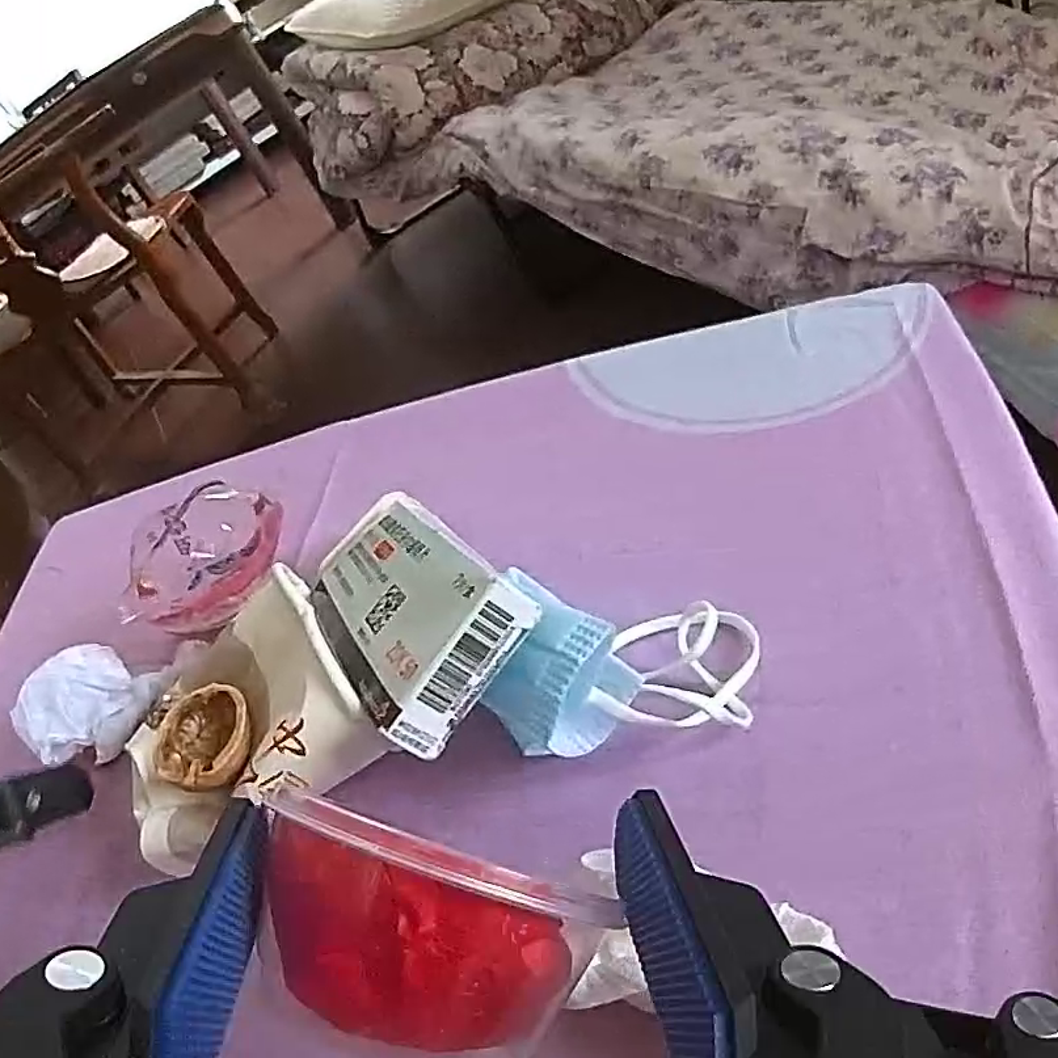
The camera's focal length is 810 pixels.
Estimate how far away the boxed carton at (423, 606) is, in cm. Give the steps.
Actual span ≈ 4.4 cm
Endpoints: (356, 689), (471, 550)
Span in pixels = √((471 - 356)² + (689 - 550)²) = 180 px
Distance from the camera = focal length · actual span / span in pixels = 810 · 4.4 / 180 = 19.8 cm
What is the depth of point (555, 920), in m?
0.092
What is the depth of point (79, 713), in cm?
28.7
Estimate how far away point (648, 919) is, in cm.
9.5
